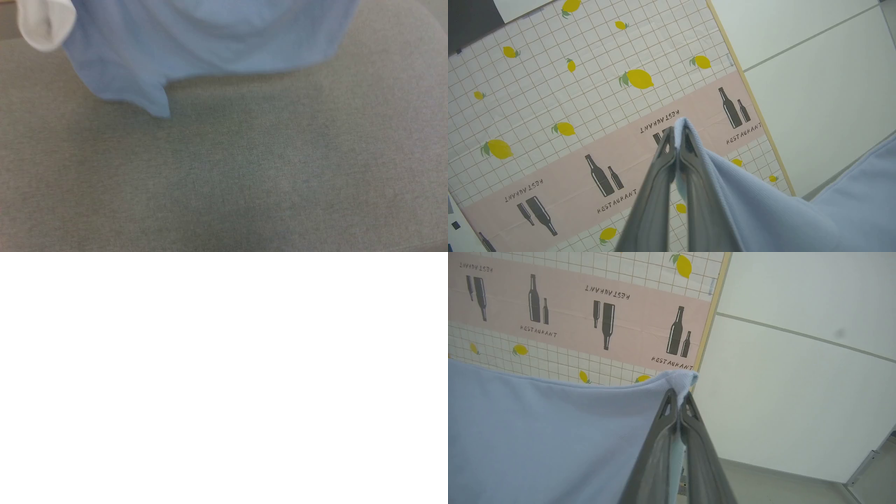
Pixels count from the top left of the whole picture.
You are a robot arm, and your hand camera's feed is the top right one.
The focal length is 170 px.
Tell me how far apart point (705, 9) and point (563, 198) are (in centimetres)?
94.4

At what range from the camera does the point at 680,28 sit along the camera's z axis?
685 mm

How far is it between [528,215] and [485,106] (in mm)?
440

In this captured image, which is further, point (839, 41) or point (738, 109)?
point (839, 41)

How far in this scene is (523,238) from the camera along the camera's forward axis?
0.626m

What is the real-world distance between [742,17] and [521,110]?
1.075 metres

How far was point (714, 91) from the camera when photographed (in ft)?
2.326

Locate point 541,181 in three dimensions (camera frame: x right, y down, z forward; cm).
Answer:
(-49.4, 23.6, 62.9)

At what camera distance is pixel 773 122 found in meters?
0.915

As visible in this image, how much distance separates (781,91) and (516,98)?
3.990ft

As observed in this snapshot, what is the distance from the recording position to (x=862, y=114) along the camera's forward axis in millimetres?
985

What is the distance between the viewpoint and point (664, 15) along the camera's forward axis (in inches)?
26.59

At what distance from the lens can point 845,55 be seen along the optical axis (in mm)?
956

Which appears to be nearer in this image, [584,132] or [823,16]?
[584,132]

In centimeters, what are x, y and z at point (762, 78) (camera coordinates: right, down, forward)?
(48.3, -22.1, 89.8)

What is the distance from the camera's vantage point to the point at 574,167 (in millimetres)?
644

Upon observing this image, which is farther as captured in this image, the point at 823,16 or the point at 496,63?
the point at 823,16

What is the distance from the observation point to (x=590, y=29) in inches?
25.21

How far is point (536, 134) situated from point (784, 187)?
3.475 ft

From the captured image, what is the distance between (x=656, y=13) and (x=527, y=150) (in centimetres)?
71.9

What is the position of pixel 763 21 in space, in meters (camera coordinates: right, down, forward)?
(0.486, -0.519, 0.885)
